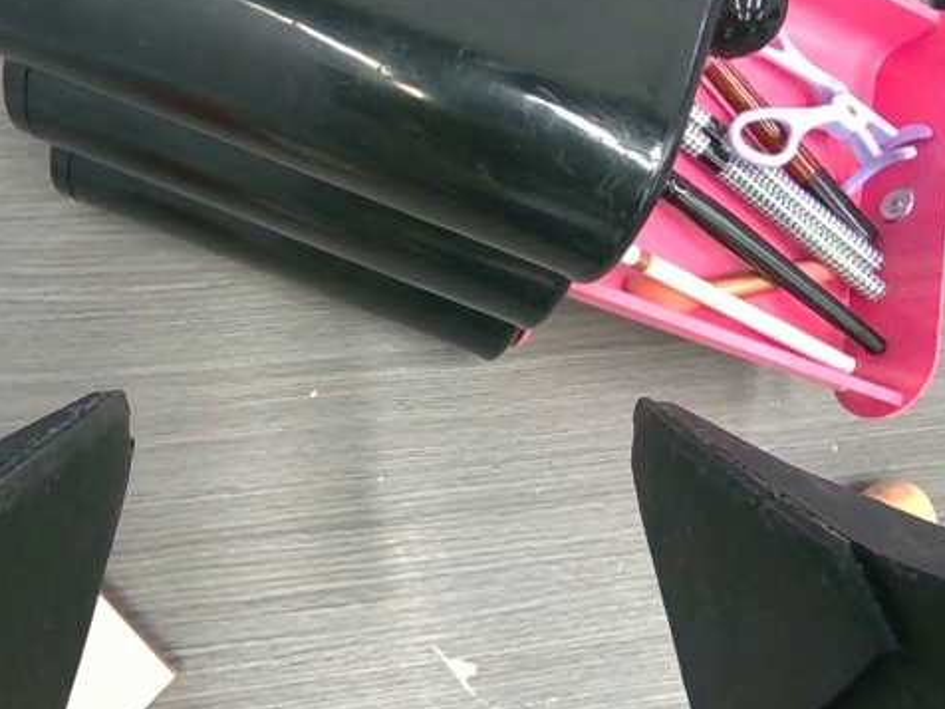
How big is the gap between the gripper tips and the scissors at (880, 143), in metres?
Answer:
0.308 m
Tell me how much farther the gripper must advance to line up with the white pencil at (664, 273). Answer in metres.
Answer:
0.124 m
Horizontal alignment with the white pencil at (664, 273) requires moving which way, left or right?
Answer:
Right
